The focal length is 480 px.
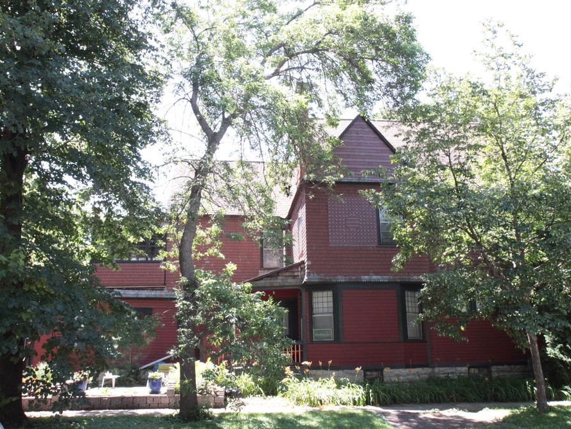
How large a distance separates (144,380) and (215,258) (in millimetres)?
5516

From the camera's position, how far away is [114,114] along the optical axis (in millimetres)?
8763

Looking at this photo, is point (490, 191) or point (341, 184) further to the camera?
point (341, 184)

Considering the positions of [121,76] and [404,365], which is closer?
[121,76]

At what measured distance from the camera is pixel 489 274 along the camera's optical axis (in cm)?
1102

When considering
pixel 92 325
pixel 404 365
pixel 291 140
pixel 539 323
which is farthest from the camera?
pixel 404 365

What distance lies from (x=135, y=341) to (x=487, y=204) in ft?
24.8

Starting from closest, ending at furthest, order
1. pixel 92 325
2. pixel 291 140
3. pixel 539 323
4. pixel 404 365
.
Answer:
pixel 92 325
pixel 539 323
pixel 291 140
pixel 404 365

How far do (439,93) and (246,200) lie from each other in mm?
5374

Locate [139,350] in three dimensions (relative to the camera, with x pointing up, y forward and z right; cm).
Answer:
(-499, 1775, -539)

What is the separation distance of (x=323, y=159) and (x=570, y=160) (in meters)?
5.86

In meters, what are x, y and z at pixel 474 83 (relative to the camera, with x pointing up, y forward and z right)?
(3.03, 11.17, 4.36)

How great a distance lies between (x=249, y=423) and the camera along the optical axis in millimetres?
10255

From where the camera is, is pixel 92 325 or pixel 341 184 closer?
pixel 92 325

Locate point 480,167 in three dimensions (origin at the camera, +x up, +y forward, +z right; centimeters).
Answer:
(112, 1157, 466)

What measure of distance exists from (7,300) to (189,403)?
4.66 meters

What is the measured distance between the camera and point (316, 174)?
15394 millimetres

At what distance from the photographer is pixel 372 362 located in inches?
604

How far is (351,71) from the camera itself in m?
14.2

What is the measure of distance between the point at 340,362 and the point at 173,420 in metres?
6.40

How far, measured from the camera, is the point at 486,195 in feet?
33.6

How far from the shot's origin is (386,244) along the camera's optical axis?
648 inches

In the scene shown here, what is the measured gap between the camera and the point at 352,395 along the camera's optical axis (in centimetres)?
1285
